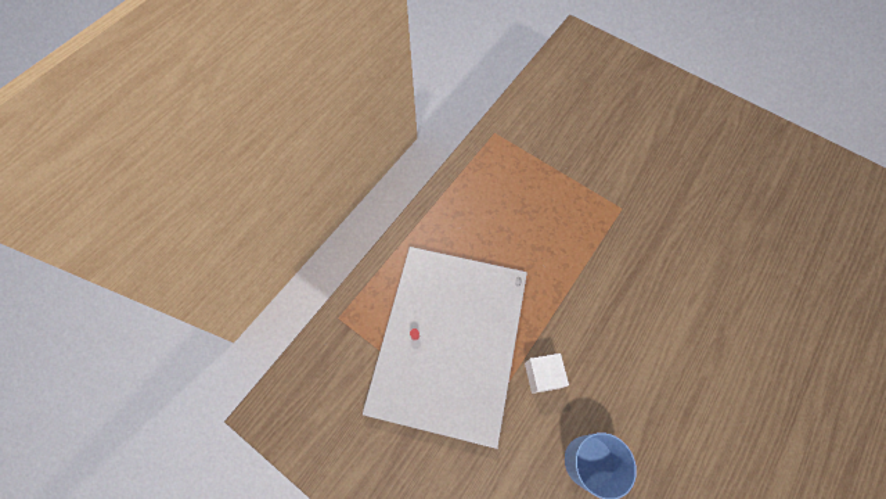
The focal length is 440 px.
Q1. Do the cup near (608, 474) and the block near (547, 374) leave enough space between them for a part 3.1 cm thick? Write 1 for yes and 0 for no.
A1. 1

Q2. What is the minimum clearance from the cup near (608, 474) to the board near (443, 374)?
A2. About 7.2 cm

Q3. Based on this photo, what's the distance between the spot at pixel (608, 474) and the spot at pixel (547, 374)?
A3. About 11.8 cm

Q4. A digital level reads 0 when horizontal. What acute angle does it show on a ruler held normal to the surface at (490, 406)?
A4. About 90°

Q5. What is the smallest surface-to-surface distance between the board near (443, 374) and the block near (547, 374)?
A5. About 1.7 cm

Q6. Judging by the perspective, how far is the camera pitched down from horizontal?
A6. About 68°

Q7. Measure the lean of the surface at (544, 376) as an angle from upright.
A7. About 90°

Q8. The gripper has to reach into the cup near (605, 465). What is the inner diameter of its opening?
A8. About 5.5 cm

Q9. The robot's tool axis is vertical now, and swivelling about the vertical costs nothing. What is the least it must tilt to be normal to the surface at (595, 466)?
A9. About 0°

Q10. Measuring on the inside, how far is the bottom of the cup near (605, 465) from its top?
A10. About 4.7 cm

